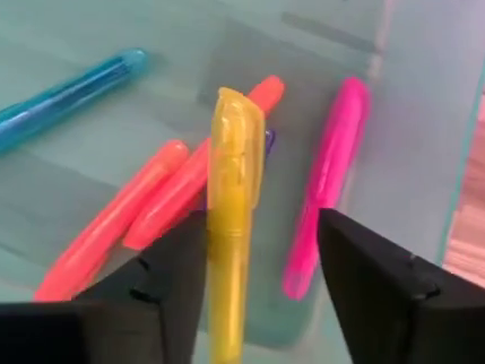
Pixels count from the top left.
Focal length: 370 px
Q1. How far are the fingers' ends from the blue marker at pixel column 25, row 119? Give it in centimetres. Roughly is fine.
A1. approximately 11 centimetres

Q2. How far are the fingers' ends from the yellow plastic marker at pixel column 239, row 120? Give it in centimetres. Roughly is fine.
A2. approximately 3 centimetres

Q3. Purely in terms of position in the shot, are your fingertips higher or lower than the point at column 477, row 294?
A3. higher

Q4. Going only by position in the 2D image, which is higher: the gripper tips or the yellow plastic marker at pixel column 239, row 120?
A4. the yellow plastic marker at pixel column 239, row 120

